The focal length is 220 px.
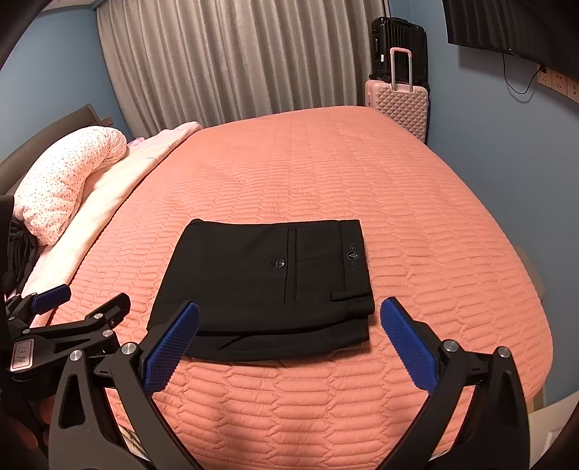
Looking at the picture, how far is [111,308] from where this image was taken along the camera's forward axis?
10.5 cm

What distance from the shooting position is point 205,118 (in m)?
1.645

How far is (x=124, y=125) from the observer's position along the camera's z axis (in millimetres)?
1568

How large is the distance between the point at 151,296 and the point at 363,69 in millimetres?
2009

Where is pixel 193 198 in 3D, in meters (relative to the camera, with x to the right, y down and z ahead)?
(-0.270, -0.110, 0.580)

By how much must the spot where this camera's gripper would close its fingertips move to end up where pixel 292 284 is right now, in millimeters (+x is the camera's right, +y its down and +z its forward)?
(7, 32, 180)

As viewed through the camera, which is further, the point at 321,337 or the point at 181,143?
the point at 181,143

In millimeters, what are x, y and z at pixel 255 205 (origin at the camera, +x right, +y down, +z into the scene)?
(-73, -71, 495)

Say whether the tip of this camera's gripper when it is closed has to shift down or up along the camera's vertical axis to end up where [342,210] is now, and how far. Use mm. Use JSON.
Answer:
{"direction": "up", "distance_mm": 90}

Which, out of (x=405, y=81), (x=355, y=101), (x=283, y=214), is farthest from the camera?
(x=355, y=101)

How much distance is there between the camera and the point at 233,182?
23.62 inches

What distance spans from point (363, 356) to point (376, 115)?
1.187m

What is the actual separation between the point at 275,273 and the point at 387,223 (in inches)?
9.45

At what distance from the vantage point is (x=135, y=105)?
4.927 feet

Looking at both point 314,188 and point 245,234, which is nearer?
point 245,234

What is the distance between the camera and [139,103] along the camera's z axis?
57.69 inches

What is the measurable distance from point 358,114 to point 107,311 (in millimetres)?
1263

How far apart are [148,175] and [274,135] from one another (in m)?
0.622

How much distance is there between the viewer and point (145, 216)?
0.570 metres

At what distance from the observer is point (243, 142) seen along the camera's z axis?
2.832 feet

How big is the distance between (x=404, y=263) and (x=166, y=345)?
35.2 cm

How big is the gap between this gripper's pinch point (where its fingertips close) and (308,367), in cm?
16.5

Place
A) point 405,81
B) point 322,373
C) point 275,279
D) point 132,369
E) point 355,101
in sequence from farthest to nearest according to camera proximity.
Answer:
point 355,101 → point 405,81 → point 275,279 → point 322,373 → point 132,369

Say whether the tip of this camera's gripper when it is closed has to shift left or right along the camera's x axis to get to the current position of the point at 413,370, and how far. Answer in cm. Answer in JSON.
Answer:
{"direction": "right", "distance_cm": 5.3}

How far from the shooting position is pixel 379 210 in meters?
0.427

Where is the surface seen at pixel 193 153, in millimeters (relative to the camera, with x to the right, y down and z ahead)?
(-432, -383, 892)

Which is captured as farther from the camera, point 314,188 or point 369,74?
point 369,74
